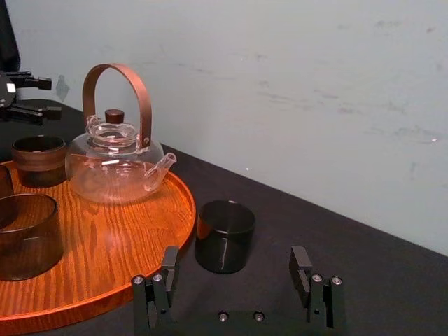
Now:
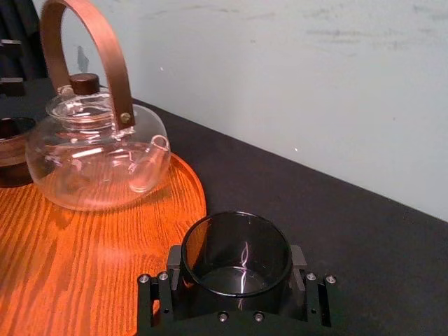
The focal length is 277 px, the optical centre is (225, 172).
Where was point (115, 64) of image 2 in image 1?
[146, 108]
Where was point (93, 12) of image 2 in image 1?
[134, 76]
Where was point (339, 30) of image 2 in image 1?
[276, 95]
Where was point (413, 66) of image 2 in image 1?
[316, 120]
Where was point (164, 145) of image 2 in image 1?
[173, 159]
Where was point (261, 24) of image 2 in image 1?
[227, 84]
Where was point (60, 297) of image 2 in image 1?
[110, 251]
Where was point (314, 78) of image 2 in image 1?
[261, 121]
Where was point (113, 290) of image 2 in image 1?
[144, 246]
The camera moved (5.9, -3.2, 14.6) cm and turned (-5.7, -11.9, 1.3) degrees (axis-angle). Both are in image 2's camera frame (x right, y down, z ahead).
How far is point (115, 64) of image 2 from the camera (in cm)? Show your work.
Same point in image 1: (146, 108)
Lens distortion: small
Corrected for the turn = (146, 108) rotated by (5.7, 11.9, -1.3) degrees = (203, 82)
Parallax in x = 203 - 115 = 88 px
Pixels from centre = 203 - 225 = -22 px
Depth = (focal length × move right - pixels from centre × move ahead) / parallax = (277 × 5.9 - (-22) × 14.6) / 88 = (1634.3 - (-321.2)) / 88 = 1955.5 / 88 = 22.2 cm
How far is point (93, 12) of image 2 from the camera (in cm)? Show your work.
Same point in image 1: (134, 76)
Lens distortion: small
Corrected for the turn = (134, 76) rotated by (5.7, 11.9, -1.3) degrees = (190, 51)
Parallax in x = 190 - 93 = 97 px
Pixels from centre = 190 - 225 = -35 px
Depth = (focal length × move right - pixels from centre × move ahead) / parallax = (277 × 5.9 - (-35) × 14.6) / 97 = (1634.3 - (-511)) / 97 = 2145.3 / 97 = 22.1 cm
